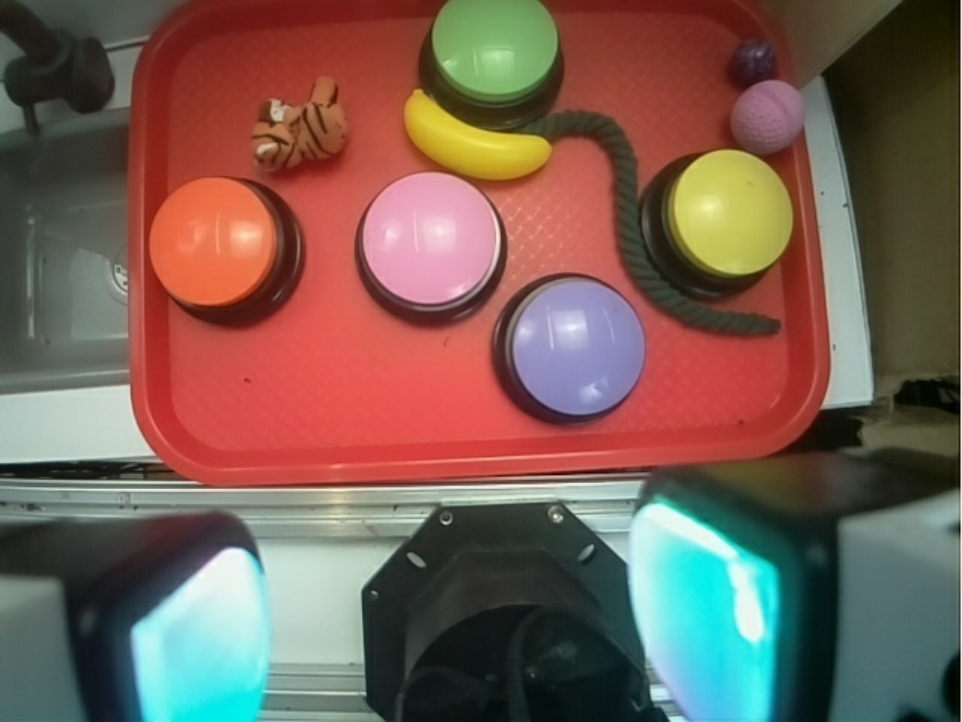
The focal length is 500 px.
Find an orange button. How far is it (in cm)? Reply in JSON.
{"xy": [215, 229], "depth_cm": 26.3}
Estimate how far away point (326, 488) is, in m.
0.283
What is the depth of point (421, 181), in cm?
26.5
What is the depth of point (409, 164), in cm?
29.7
